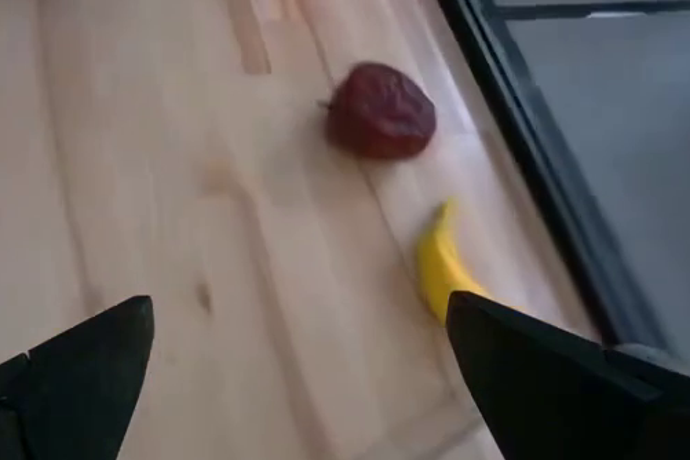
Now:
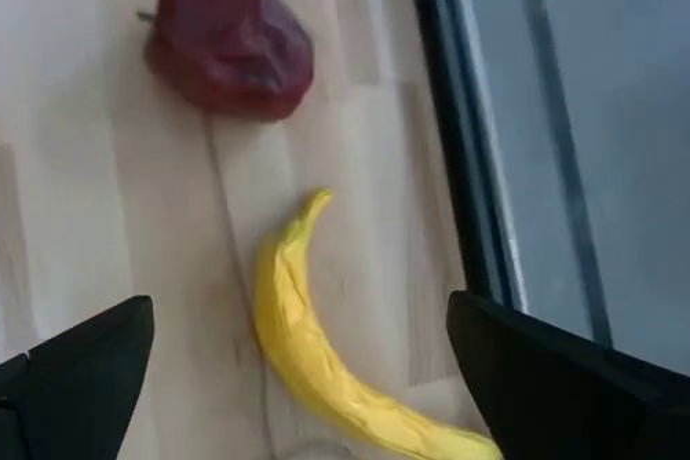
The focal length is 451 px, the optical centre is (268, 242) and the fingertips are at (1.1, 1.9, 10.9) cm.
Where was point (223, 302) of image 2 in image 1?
[397, 283]
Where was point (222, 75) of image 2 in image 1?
[389, 127]
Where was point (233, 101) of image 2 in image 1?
[393, 145]
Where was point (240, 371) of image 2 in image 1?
[417, 331]
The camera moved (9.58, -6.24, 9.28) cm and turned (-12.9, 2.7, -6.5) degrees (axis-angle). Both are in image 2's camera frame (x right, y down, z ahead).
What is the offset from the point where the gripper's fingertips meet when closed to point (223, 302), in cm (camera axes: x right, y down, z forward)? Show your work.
Same point in image 1: (397, 283)
Lens distortion: small
Corrected for the turn = (397, 283) rotated by (12.9, -2.7, 6.5) degrees = (375, 194)
Disparity in x = 375 - 223 = 152 px
Pixels from centre = 375 - 268 = 107 px
Depth = (focal length * move right - pixels from centre * move ahead) / disparity = (451 * 9.58 - 107 * 9.28) / 152 = (4320.58 - 992.96) / 152 = 3327.62 / 152 = 21.9 cm
Right of the camera = (x - centre x) * depth / focal length = (223 - 268) * 21.9 / 451 = -2.2 cm
Down from the camera = (y - centre y) * depth / focal length = (302 - 242) * 21.9 / 451 = 2.9 cm
Offset = (right, down, depth) - fingertips = (-2.2, 2.9, 21.9) - (1.1, 1.9, 10.9) = (-3.3, 1.0, 11.0) cm
Between the fingers? no
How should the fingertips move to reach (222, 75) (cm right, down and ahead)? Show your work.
Same point in image 1: (389, 127)
Lens distortion: small
Corrected for the turn = (389, 127) rotated by (12.9, -2.7, 6.5) degrees = (395, 28)
Disparity in x = 395 - 222 = 173 px
Pixels from centre = 395 - 268 = 127 px
Depth = (focal length * move right - pixels from centre * move ahead) / disparity = (451 * 9.58 - 127 * 9.28) / 173 = (4320.58 - 1178.56) / 173 = 3142.02 / 173 = 18.2 cm
Right of the camera = (x - centre x) * depth / focal length = (222 - 268) * 18.2 / 451 = -1.9 cm
Down from the camera = (y - centre y) * depth / focal length = (75 - 242) * 18.2 / 451 = -6.7 cm
Offset = (right, down, depth) - fingertips = (-1.9, -6.7, 18.2) - (1.1, 1.9, 10.9) = (-3.0, -8.6, 7.3) cm
Between the fingers? no
